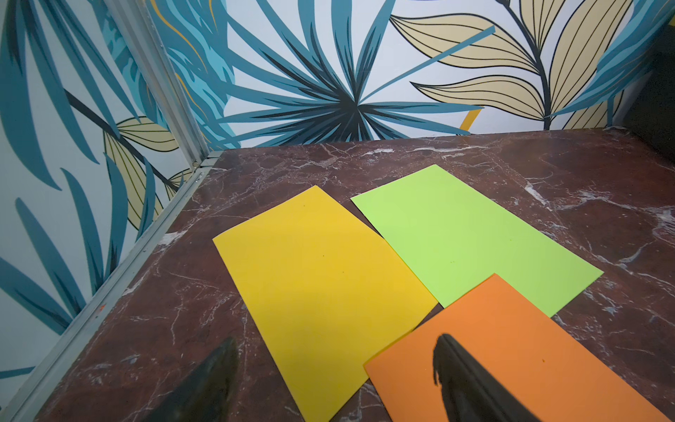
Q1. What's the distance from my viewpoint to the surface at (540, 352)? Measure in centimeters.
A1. 17.6 centimeters

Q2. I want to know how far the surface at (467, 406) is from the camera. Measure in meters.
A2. 0.074 meters

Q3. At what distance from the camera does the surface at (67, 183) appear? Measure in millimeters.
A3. 269 millimeters

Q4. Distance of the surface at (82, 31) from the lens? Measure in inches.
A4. 11.3 inches

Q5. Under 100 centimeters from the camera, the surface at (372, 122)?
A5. yes

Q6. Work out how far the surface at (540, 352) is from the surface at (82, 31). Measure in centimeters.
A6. 56.5 centimeters

